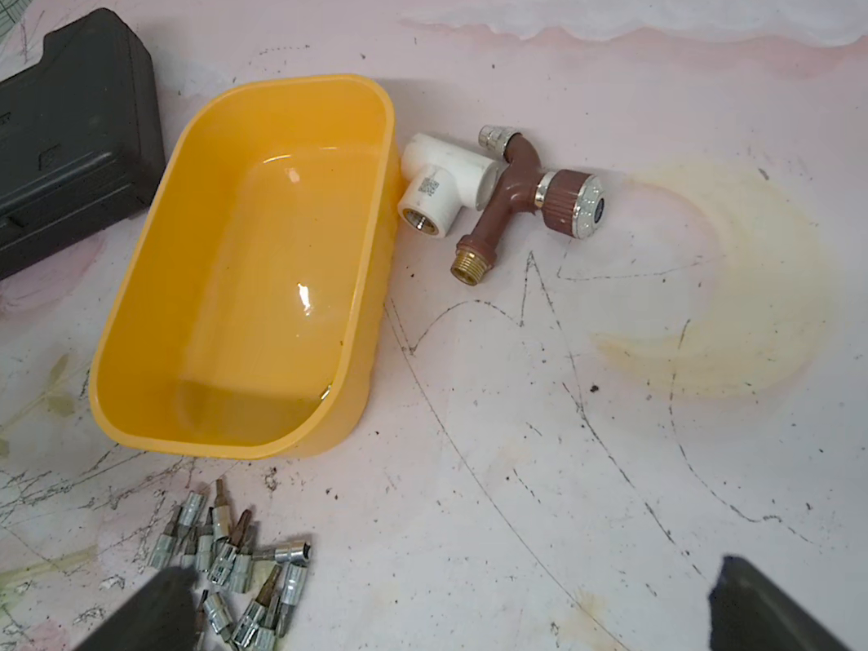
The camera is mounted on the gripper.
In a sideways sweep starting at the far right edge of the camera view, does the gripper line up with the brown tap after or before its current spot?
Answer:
before
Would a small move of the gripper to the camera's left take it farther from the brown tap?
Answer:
yes
